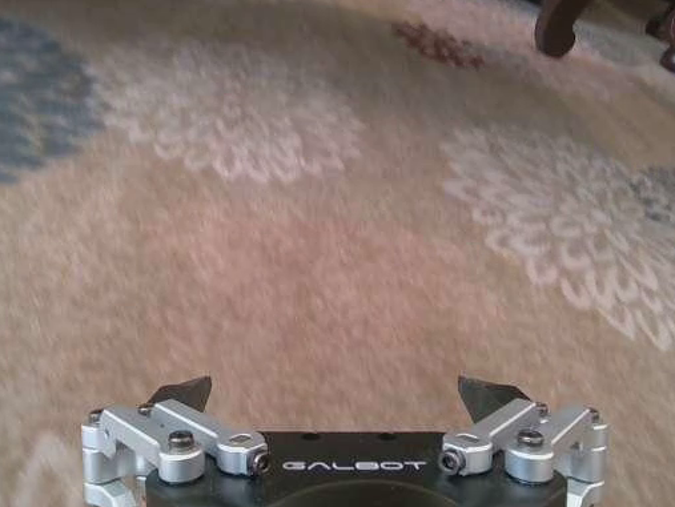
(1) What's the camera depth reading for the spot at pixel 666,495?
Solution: About 36.9 cm
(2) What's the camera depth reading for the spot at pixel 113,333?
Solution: About 33.7 cm
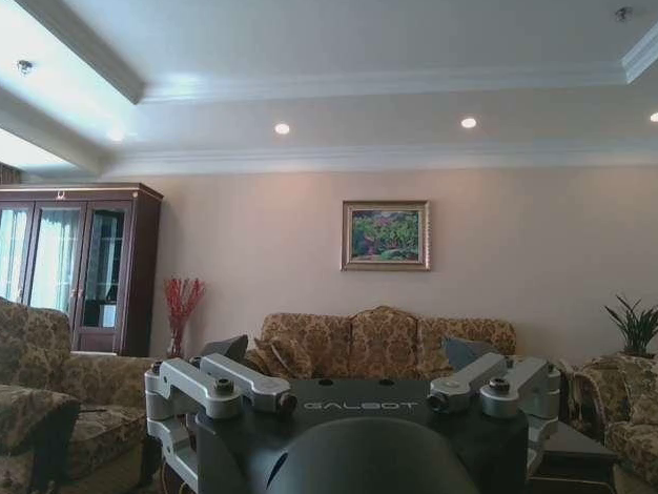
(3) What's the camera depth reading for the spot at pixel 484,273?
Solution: About 359.0 cm
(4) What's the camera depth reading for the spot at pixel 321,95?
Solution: About 293.7 cm
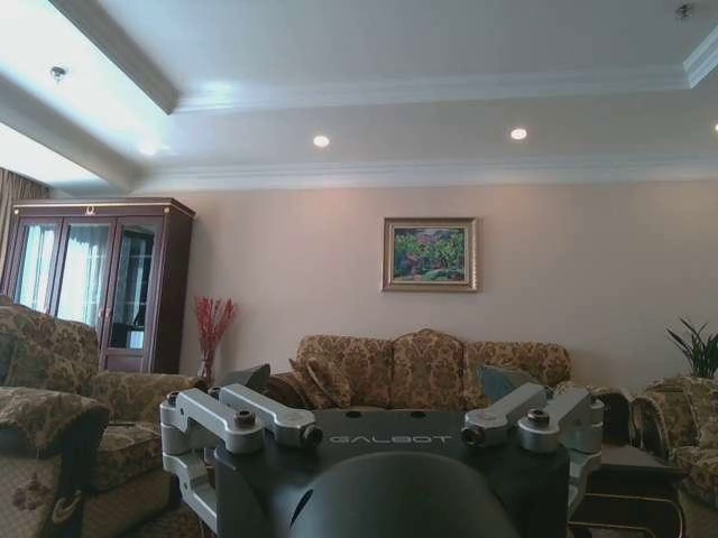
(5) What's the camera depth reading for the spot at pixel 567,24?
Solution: About 236.9 cm
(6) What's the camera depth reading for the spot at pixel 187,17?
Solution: About 239.3 cm
